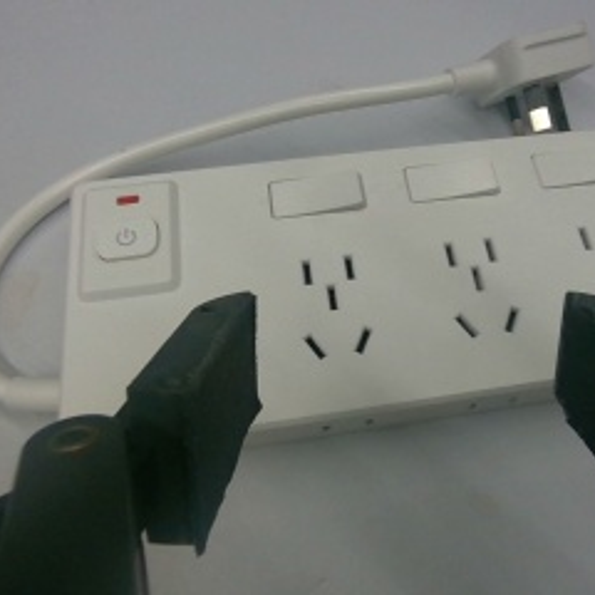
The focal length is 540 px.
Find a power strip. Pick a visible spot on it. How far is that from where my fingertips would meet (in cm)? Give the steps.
Where the fingertips would meet: at (401, 328), depth ≈ 11.2 cm
Power strip: at (407, 254), depth ≈ 16.5 cm
Forward = object depth − fingertip depth = 16.5 − 11.2 = 5.3 cm
Right of the fingertips ≈ 0.6 cm
Down from the fingertips ≈ -2.0 cm
Total distance = √(forward² + right² + down²) = √(5.3² + 0.6² + (-2.0)²) = 5.7 cm
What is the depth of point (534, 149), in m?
0.182
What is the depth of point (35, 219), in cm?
18.8
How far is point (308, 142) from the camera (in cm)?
21.2
